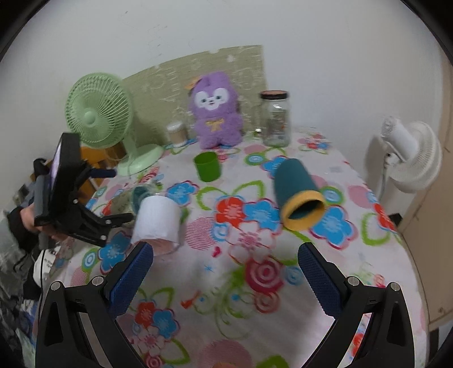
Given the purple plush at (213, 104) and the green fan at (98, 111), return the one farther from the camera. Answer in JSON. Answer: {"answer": "purple plush"}
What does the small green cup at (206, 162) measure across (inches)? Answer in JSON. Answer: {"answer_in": 1.9}
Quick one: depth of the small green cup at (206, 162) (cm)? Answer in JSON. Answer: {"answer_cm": 37.1}
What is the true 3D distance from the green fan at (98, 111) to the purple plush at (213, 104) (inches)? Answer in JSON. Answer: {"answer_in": 11.7}
